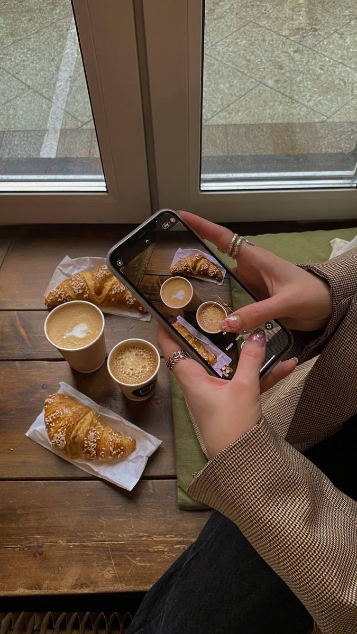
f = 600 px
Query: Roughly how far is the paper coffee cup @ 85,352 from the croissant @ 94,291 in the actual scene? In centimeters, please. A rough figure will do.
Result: 14 centimeters
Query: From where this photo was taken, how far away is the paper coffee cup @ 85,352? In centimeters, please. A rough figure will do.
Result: 86 centimeters
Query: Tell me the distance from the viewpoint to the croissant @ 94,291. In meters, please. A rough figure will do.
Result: 0.96 meters
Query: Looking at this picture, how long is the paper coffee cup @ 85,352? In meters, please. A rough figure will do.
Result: 0.11 meters
